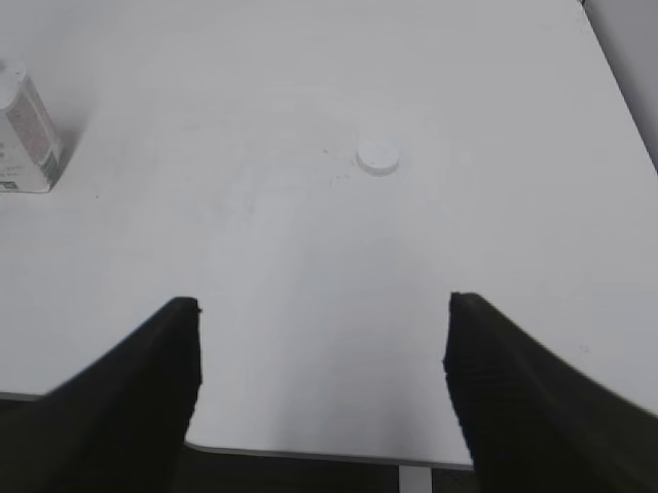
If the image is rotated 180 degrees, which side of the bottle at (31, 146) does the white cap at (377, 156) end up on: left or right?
left
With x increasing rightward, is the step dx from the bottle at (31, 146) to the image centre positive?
yes
